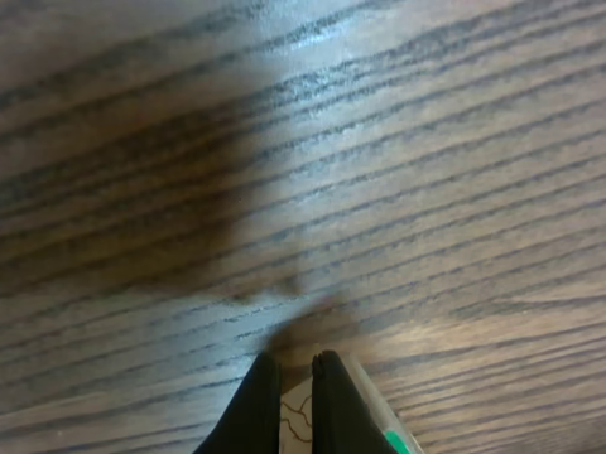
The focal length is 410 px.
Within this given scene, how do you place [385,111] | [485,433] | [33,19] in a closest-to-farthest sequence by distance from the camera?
1. [33,19]
2. [385,111]
3. [485,433]

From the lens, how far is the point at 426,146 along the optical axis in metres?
0.107

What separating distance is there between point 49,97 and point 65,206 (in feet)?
0.080

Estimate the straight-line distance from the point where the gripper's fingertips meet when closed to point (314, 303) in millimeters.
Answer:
24

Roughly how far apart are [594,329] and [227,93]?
5.47 inches

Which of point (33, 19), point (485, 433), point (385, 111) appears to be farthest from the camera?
point (485, 433)

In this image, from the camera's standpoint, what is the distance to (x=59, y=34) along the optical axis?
8.4 cm

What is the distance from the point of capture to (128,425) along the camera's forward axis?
4.53 inches

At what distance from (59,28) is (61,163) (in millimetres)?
28

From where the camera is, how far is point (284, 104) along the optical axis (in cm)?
9.7

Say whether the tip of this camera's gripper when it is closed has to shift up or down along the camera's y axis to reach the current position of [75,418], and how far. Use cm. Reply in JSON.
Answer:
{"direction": "down", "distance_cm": 1.9}

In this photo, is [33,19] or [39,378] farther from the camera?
[39,378]

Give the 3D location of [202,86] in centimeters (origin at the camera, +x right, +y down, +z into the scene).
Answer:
(-2.3, -3.2, 9.2)

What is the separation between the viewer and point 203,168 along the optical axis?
98 mm

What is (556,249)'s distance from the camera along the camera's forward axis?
12.5 centimetres

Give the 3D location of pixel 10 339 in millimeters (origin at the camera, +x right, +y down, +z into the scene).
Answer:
(-74, 29, 101)

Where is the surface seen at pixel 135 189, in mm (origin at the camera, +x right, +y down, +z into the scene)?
(-40, -9, 96)

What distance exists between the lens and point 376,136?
10.4 centimetres

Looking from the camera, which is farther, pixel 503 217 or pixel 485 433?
pixel 485 433

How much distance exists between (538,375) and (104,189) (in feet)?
0.480

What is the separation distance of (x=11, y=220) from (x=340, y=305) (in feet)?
0.279

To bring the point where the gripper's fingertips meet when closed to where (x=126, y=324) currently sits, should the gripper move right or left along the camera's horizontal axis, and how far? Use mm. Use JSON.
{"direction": "left", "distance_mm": 42}

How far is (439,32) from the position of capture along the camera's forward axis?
9.9 cm

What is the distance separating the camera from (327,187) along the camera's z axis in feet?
0.346

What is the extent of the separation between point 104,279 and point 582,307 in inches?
5.70

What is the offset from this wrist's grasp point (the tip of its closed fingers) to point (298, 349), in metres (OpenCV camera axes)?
(0.002, 0.002, 0.023)
